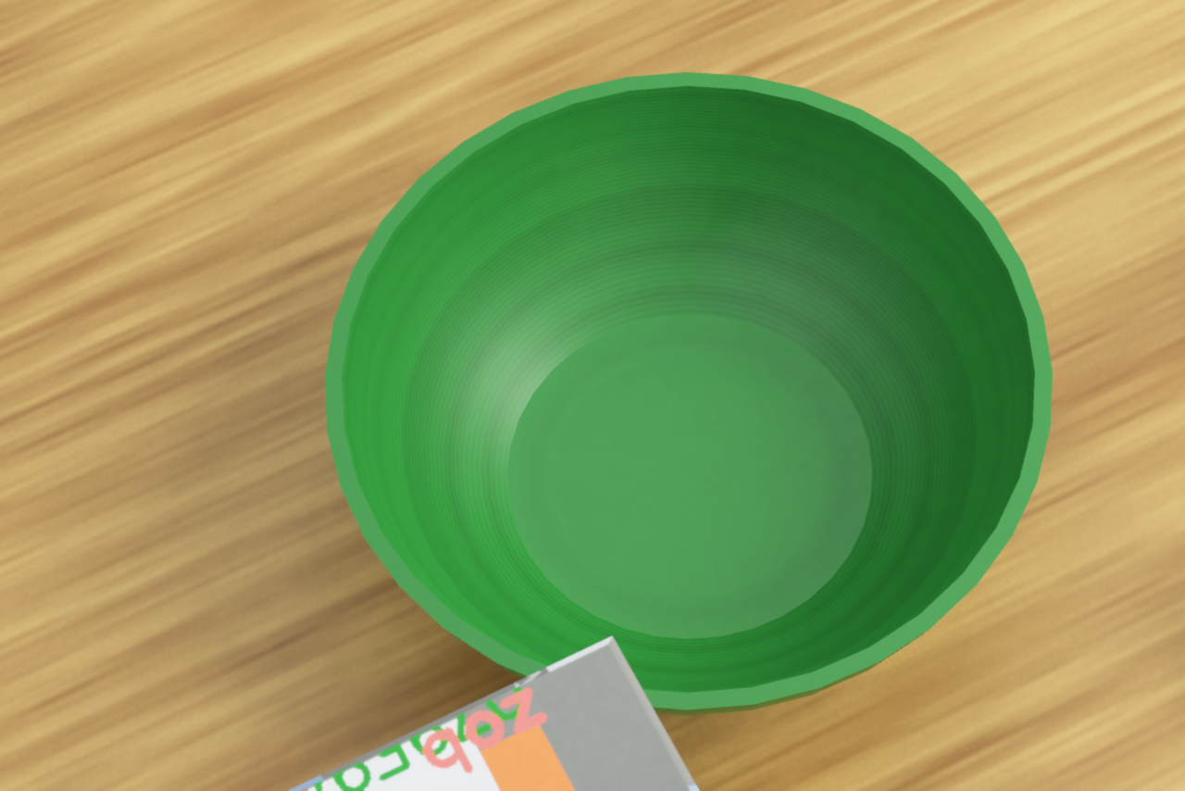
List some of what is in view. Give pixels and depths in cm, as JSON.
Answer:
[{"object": "bowl", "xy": [690, 388], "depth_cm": 59.5}]

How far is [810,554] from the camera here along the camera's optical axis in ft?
1.90

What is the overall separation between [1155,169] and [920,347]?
69 millimetres

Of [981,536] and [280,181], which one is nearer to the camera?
[981,536]

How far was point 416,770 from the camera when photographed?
0.863 ft

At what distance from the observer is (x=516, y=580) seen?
22.55 inches

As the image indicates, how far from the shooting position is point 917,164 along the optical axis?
574mm

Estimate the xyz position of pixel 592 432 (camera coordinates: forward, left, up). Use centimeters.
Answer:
(59.2, 0.0, -0.7)

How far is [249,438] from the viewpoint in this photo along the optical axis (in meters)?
0.60

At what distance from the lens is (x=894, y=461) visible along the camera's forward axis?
583 mm

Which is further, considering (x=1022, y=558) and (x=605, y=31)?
(x=605, y=31)

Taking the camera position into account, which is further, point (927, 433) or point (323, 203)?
point (323, 203)

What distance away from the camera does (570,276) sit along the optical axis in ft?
1.96

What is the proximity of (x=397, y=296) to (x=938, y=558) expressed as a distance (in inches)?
4.16

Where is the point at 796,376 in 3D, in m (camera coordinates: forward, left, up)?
(0.596, -0.037, 0.003)

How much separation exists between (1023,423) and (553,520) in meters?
0.09

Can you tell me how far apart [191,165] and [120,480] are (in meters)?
0.07

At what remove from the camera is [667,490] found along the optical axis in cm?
58.6
